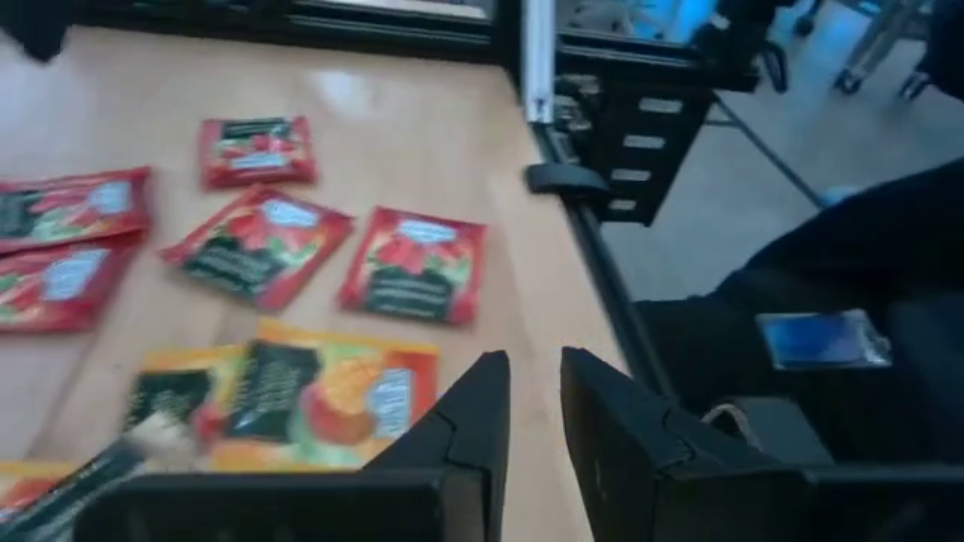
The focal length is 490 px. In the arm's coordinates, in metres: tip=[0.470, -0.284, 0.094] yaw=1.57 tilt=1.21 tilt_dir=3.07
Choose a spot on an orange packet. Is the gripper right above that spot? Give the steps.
Orange packet: at (336, 390)
Going straight down, the gripper lands at: (465, 525)
Error right in the image ≈ -0.054 m
Error up in the image ≈ 0.043 m
Image right, in the arm's axes = (cos(yaw), sin(yaw)) = (cos(1.57), sin(1.57)) = (0.001, 1.000)
Image up, in the arm's axes = (-sin(yaw), cos(yaw)) = (-1.000, 0.001)
Move = error right × image right + error up × image up = -0.054 × (0.001, 1.000) + 0.043 × (-1.000, 0.001) = (-0.043, -0.054) m
Target = tip + move = (0.470, -0.284) + (-0.043, -0.054) = (0.427, -0.338) m
Length of the move = √((-0.043)² + (-0.054)²) = 0.069 m
Lined up (within 0.02 m)? 0.069 ≥ 0.02, so no
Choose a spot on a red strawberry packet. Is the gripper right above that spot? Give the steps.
Red strawberry packet: at (413, 277)
Going straight down, the gripper lands at: (465, 525)
Error right in the image ≈ -0.032 m
Error up in the image ≈ 0.113 m
Image right, in the arm's axes = (cos(yaw), sin(yaw)) = (cos(1.57), sin(1.57)) = (0.001, 1.000)
Image up, in the arm's axes = (-sin(yaw), cos(yaw)) = (-1.000, 0.001)
Move = error right × image right + error up × image up = -0.032 × (0.001, 1.000) + 0.113 × (-1.000, 0.001) = (-0.113, -0.032) m
Target = tip + move = (0.470, -0.284) + (-0.113, -0.032) = (0.357, -0.316) m
Length of the move = √((-0.113)² + (-0.032)²) = 0.117 m
Lined up (within 0.02 m)? 0.117 ≥ 0.02, so no
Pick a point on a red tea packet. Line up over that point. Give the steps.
Red tea packet: at (256, 149)
Going straight down, the gripper lands at: (465, 525)
Error right in the image ≈ -0.141 m
Error up in the image ≈ 0.207 m
Image right, in the arm's axes = (cos(yaw), sin(yaw)) = (cos(1.57), sin(1.57)) = (0.001, 1.000)
Image up, in the arm's axes = (-sin(yaw), cos(yaw)) = (-1.000, 0.001)
Move = error right × image right + error up × image up = -0.141 × (0.001, 1.000) + 0.207 × (-1.000, 0.001) = (-0.207, -0.141) m
Target = tip + move = (0.470, -0.284) + (-0.207, -0.141) = (0.263, -0.425) m
Length of the move = √((-0.207)² + (-0.141)²) = 0.250 m
Lined up already (within 0.02 m)? 0.250 ≥ 0.02, so no
